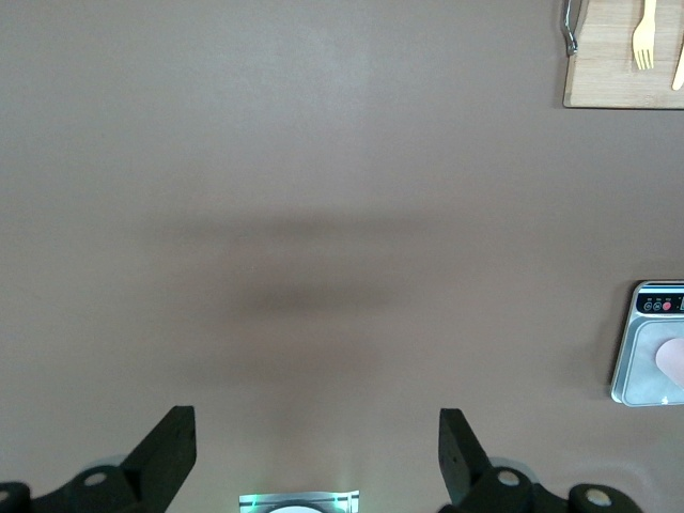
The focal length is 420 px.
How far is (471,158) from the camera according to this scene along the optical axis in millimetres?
533

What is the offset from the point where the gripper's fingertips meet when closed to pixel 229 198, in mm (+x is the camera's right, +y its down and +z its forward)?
(-136, -142, 358)

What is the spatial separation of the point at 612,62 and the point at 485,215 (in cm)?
23.8

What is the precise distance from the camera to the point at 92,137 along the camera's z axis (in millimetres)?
488

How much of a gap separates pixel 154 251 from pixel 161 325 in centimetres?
10.5

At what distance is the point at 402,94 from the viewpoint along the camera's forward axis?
50.3 centimetres

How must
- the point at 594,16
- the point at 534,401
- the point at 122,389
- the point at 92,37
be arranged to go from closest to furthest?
the point at 92,37 < the point at 594,16 < the point at 122,389 < the point at 534,401

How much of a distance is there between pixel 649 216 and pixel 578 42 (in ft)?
0.854

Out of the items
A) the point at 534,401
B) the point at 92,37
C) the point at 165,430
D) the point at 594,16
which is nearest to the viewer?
the point at 165,430

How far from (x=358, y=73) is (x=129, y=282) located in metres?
0.396

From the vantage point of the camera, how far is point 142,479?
114 mm

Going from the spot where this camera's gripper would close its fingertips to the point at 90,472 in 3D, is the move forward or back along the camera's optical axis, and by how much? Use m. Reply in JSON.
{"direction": "back", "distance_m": 0.060}

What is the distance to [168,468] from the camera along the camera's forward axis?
5.03 inches

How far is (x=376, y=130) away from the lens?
51.3cm

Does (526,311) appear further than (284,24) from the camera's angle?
Yes

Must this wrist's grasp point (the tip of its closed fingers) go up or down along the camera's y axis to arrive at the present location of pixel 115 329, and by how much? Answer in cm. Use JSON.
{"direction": "down", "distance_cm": 3.1}

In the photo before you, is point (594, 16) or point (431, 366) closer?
point (594, 16)

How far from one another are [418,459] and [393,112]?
0.530 m

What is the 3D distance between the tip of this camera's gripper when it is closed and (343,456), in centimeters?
54.7

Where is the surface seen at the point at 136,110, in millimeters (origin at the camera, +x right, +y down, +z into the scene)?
(-246, -177, 484)

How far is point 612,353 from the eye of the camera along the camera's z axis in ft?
2.090

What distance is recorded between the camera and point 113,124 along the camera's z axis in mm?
487

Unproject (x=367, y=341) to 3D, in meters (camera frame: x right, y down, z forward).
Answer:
(0.031, 0.116, 0.596)

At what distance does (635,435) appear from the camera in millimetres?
688

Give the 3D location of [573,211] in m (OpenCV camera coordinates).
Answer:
(0.313, -0.069, 0.565)

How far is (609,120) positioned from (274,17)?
439 mm

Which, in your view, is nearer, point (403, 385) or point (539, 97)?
point (539, 97)
